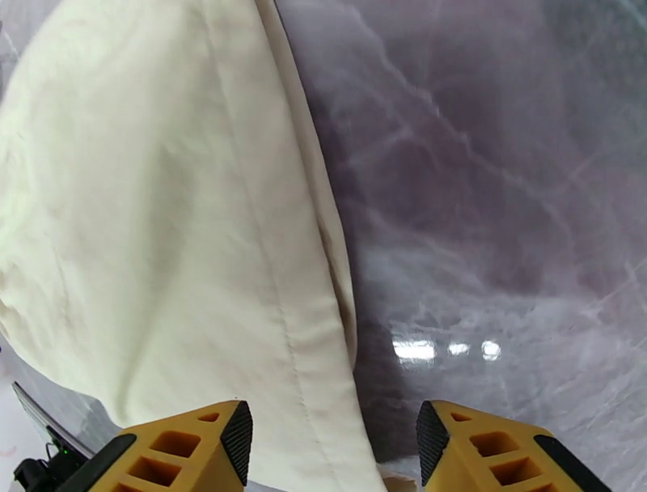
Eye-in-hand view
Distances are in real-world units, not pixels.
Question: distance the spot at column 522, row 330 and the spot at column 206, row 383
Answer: A string stretched from the spot at column 522, row 330 to the spot at column 206, row 383 would measure 0.153 metres.

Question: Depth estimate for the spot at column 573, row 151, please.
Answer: Relative to the camera, the spot at column 573, row 151 sits at a depth of 0.096 metres.

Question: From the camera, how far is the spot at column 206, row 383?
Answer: From the lens, the spot at column 206, row 383 is about 0.159 metres away.

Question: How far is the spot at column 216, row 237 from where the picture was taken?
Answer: The depth of the spot at column 216, row 237 is 0.139 metres.

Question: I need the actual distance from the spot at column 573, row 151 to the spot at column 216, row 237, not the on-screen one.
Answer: distance from the spot at column 573, row 151 to the spot at column 216, row 237 is roughly 0.147 metres

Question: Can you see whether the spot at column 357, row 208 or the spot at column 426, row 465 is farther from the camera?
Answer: Of the spot at column 357, row 208 and the spot at column 426, row 465, the camera is farther from the spot at column 357, row 208.

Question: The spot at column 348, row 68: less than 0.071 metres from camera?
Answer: No.

